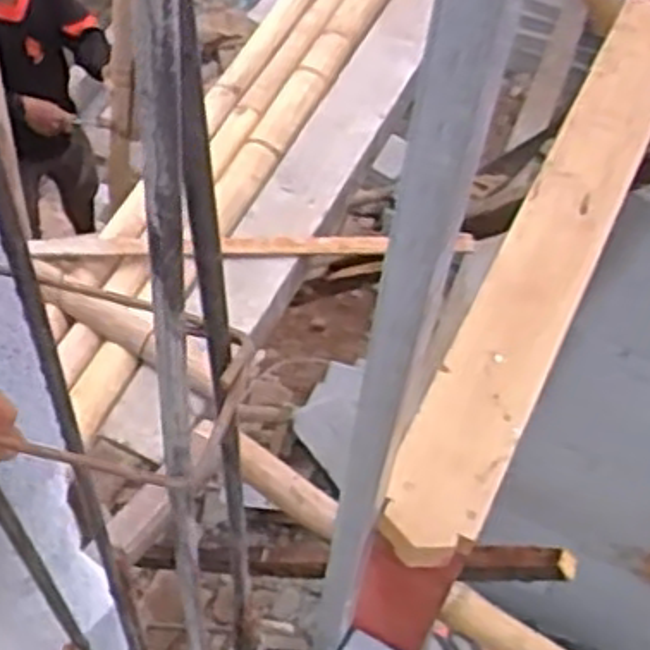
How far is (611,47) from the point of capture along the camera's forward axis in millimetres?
1327

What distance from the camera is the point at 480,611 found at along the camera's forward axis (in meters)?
1.277

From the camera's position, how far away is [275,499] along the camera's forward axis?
4.558 ft

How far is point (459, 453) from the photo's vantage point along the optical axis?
1009mm

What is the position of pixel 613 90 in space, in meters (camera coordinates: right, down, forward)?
(0.357, -0.291, 1.306)

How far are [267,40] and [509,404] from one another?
3.250 feet

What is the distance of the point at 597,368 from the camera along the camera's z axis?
6.583ft

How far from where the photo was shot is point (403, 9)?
1.765m

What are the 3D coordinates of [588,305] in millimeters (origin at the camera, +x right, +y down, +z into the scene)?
(481, -35, 1904)

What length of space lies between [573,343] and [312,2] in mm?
800

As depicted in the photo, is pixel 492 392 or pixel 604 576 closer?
pixel 492 392

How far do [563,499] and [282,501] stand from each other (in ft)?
3.594

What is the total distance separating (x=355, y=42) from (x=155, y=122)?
64.99 inches

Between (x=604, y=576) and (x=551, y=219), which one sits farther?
(x=604, y=576)

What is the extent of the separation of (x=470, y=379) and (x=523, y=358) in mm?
63

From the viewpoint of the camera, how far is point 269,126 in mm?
1643

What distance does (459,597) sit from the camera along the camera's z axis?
4.206 ft

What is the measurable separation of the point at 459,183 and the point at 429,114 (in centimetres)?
4.8

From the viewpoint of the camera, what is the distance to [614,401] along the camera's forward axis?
2.051 meters

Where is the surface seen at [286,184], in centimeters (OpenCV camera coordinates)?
(-6.0, -21.5, 157.0)

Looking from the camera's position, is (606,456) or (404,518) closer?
(404,518)

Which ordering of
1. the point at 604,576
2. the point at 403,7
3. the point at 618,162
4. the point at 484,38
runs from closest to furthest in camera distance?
the point at 484,38, the point at 618,162, the point at 403,7, the point at 604,576

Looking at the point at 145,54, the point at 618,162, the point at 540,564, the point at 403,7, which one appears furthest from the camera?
the point at 403,7
